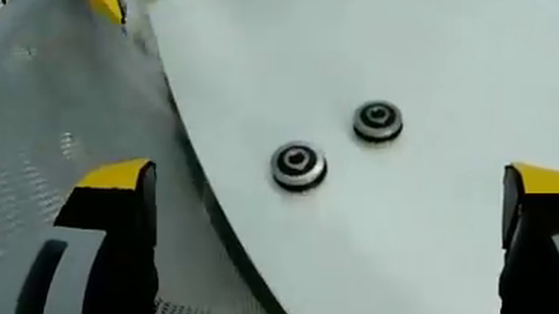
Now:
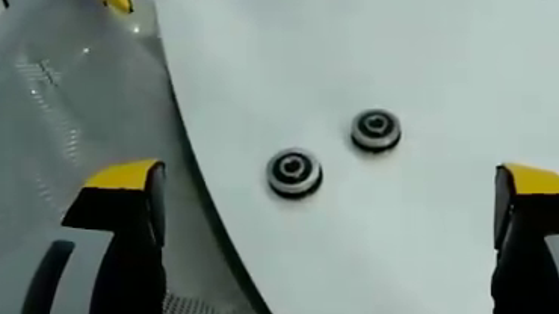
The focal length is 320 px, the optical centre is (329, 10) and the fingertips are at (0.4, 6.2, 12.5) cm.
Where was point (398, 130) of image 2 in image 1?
[399, 121]
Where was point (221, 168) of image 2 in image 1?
[223, 162]
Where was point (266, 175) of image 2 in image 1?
[270, 168]
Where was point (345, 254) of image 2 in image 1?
[353, 246]
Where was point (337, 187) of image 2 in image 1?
[342, 179]
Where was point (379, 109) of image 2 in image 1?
[381, 100]
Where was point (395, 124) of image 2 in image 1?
[396, 115]
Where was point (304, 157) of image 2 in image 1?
[308, 150]
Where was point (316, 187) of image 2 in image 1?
[320, 179]
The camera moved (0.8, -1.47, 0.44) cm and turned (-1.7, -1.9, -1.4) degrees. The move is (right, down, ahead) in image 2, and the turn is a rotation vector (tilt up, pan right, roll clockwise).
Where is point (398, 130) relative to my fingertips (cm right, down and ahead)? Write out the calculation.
In image 1: (399, 121)
Lens distortion: too large to triangulate
Depth by eye ≈ 25.5 cm
Right of the camera ≈ 5.8 cm
Down from the camera ≈ 10.2 cm
From the fingertips = (right, down, depth) - fingertips = (5.8, 10.2, 25.5) - (0.4, 6.2, 12.5) = (5.4, 4.0, 13.0) cm
Would closing now pinch that exact spot? no
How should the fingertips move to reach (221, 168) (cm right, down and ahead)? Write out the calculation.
In image 1: (223, 162)
Lens distortion: too large to triangulate
Depth by eye ≈ 24.3 cm
Right of the camera ≈ -9.4 cm
Down from the camera ≈ 13.7 cm
From the fingertips = (right, down, depth) - fingertips = (-9.4, 13.7, 24.3) - (0.4, 6.2, 12.5) = (-9.8, 7.5, 11.8) cm
Would closing now pinch that exact spot? no
